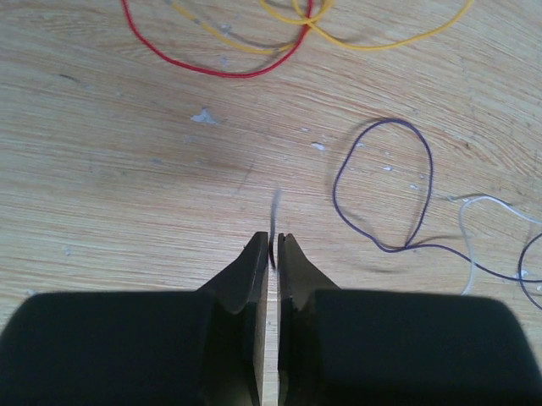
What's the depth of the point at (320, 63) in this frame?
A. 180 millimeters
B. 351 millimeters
A
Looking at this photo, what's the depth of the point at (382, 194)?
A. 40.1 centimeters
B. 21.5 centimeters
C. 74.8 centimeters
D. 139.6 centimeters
B
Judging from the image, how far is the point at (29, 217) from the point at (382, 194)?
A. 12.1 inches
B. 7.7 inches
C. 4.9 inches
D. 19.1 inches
B
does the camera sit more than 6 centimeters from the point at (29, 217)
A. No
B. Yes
B
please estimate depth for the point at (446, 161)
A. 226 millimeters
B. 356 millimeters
A
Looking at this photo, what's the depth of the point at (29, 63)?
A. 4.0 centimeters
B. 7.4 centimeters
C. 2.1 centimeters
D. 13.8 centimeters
D
